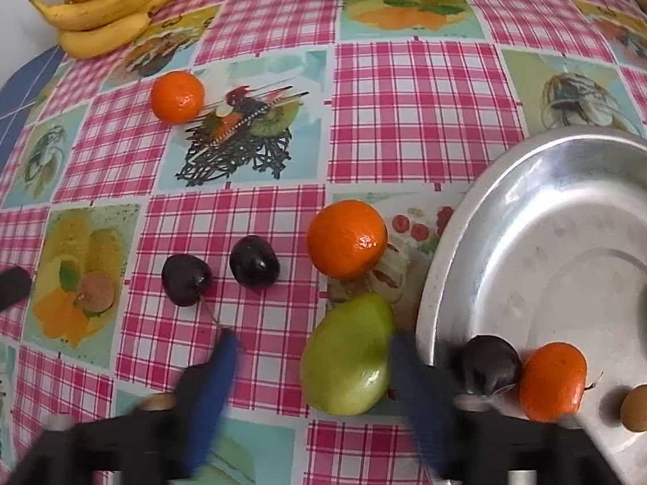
How far away from the viewer does the tangerine located at (347,236) sit? Reply in plain English. It's about 14.7 cm away.
Set the gripper width for the tangerine located at (347,236): how wide is it? Reply in plain English. I'd put it at 3.6 cm.
Tell me how far into the scene the green fruit located at (343,359) sits, measured from the camera. Reply in plain English. About 12.8 cm from the camera.
